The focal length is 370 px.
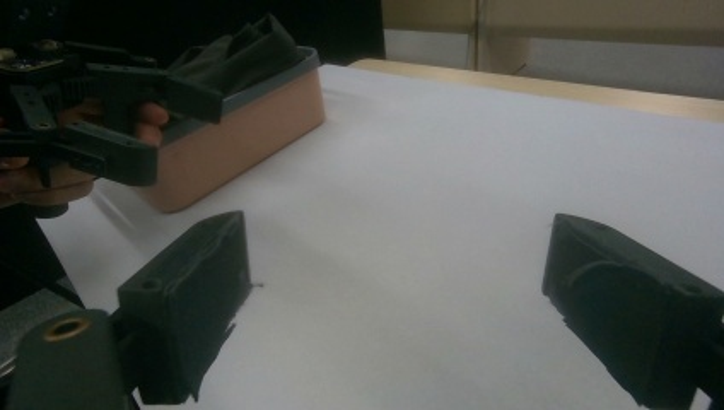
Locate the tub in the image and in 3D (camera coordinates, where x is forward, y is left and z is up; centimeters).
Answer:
[256, 128], at (42.8, 12.1, 8.8)

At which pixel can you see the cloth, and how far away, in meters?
(248, 46), 0.393 meters

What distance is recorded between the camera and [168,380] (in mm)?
65

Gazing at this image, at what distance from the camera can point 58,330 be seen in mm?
60

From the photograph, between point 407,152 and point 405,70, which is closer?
point 407,152

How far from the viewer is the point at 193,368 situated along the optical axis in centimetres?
6.9

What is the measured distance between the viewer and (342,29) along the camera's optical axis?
1283 millimetres

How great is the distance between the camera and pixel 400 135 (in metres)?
0.450

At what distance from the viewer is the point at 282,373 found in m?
0.238

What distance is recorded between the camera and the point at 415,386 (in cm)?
21.7

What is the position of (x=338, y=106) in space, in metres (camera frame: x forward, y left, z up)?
(0.544, 0.033, 0.144)

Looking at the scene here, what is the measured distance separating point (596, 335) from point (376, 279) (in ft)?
0.718

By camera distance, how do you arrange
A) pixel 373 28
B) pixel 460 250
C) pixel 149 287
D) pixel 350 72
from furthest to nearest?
pixel 373 28 > pixel 350 72 > pixel 460 250 > pixel 149 287

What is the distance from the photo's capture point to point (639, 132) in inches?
14.71

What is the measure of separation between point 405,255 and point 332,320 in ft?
0.257

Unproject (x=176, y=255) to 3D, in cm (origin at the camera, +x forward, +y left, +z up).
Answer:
(7.4, 3.7, -1.0)

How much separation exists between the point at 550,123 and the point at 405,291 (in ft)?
0.903

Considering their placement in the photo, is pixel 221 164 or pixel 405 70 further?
pixel 405 70

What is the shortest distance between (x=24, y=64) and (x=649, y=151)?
49.5 cm
